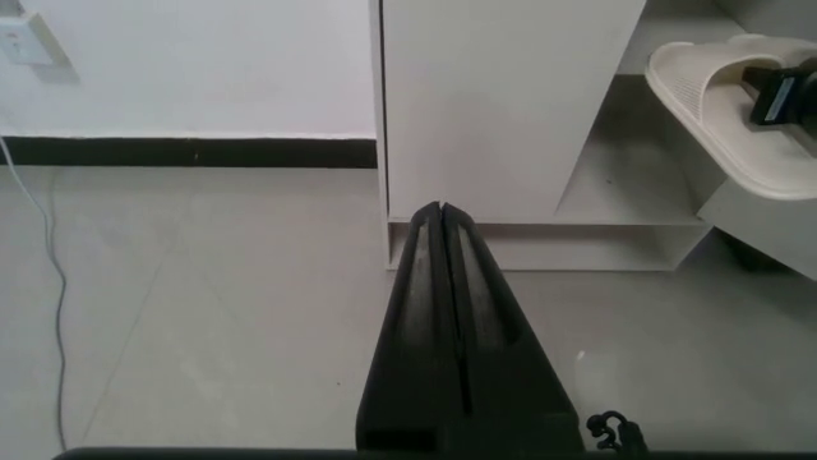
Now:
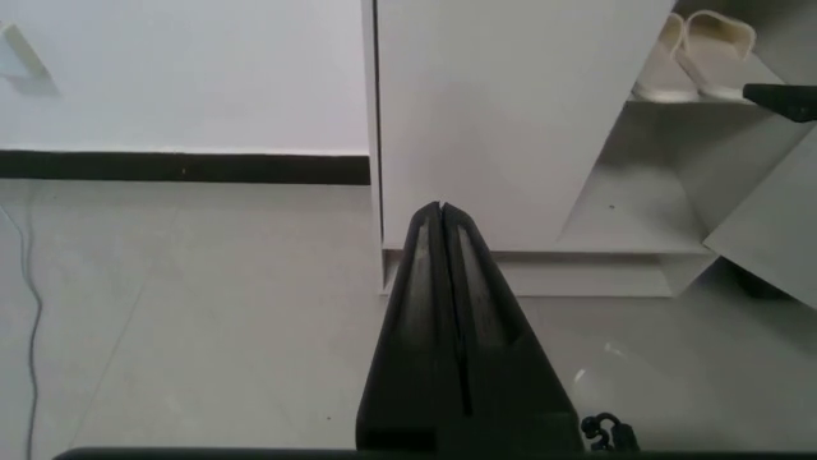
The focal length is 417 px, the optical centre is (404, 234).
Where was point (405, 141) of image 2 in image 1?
[407, 112]
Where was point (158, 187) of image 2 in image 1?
[173, 172]
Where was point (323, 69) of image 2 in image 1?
[329, 54]
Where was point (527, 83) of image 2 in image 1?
[521, 54]
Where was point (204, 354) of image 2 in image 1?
[220, 326]
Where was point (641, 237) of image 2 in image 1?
[636, 209]
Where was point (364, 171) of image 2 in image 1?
[371, 155]
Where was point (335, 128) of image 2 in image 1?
[341, 112]
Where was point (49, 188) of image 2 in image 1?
[69, 174]
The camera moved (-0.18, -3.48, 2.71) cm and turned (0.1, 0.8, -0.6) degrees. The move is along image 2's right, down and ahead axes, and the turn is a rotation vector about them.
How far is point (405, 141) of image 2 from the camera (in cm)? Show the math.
Match in image 1: (407, 112)
Lens distortion: small
Corrected for the turn = (407, 112) rotated by (-0.1, -0.8, 0.6) degrees = (402, 113)
Parallax in y = 113 - 141 = -28 px
Pixels from centre = 113 - 234 = -121 px
Depth = (focal length * move down - pixels from centre * move ahead) / parallax = (417 * (-3.48) - (-121) * 2.71) / (-28) = (-1451.16 - (-327.91)) / (-28) = -1123.25 / (-28) = 40.1 cm
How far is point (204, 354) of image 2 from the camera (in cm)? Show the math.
Match in image 1: (220, 326)
Lens distortion: small
Corrected for the turn = (220, 326) rotated by (-0.1, -0.8, 0.6) degrees = (212, 325)
Parallax in y = 325 - 354 = -29 px
Pixels from centre = 325 - 234 = 91 px
Depth = (focal length * move down - pixels from centre * move ahead) / parallax = (417 * (-3.48) - 91 * 2.71) / (-29) = (-1451.16 - 246.61) / (-29) = -1697.77 / (-29) = 58.5 cm
